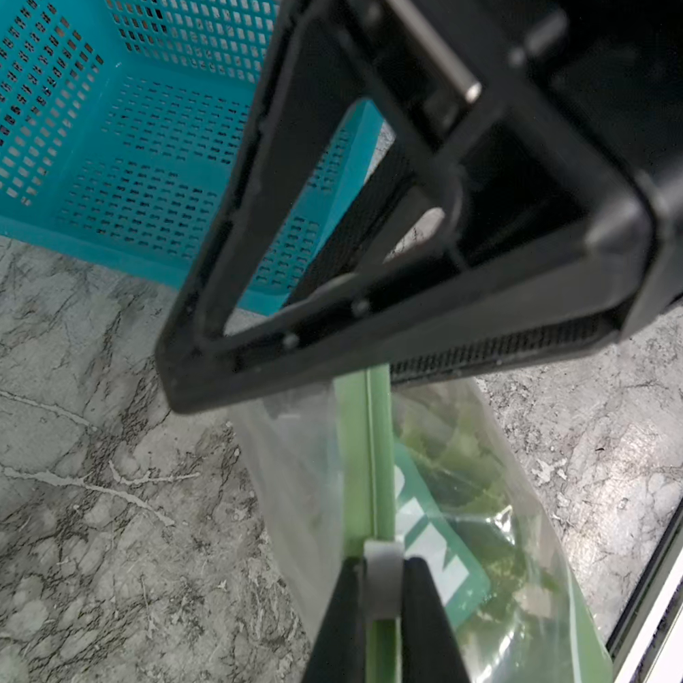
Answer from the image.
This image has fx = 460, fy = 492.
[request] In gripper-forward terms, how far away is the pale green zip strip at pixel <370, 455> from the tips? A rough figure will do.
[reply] around 1 cm
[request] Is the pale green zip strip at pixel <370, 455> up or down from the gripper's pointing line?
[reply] up
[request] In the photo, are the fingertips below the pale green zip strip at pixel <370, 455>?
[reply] yes
